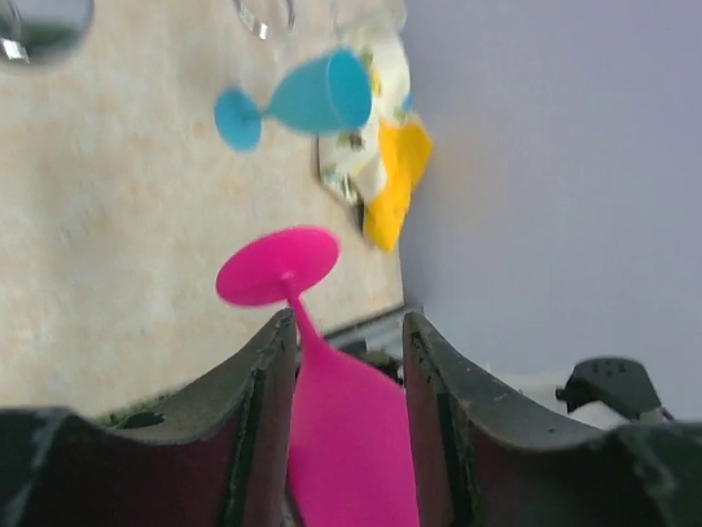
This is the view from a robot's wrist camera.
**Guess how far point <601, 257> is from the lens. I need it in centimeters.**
79.3 centimeters

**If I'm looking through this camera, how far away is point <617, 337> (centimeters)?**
79.3 centimeters

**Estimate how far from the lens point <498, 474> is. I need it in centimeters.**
5.3 centimeters

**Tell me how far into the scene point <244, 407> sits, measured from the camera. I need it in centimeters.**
8.3 centimeters

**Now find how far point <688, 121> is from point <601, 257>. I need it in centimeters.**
22.5 centimeters

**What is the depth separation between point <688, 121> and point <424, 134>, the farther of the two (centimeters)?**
19.7 centimeters

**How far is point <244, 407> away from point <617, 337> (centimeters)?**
83.8 centimeters

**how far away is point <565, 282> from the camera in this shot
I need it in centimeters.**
82.8 centimeters

